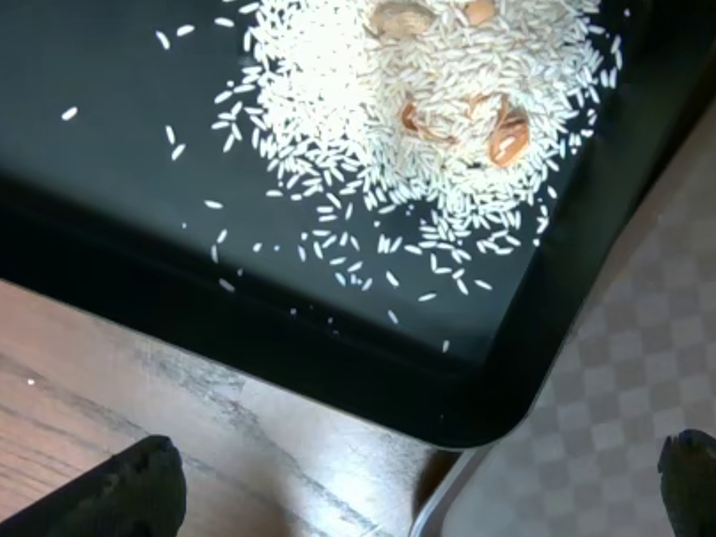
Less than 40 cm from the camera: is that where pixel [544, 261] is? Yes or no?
Yes

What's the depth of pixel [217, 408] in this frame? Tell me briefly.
24.0 cm from the camera.

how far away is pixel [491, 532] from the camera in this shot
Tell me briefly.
Estimated at 23.9 cm.

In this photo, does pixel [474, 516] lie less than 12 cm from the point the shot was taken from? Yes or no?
No

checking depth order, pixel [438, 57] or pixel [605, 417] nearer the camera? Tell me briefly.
Pixel [438, 57].

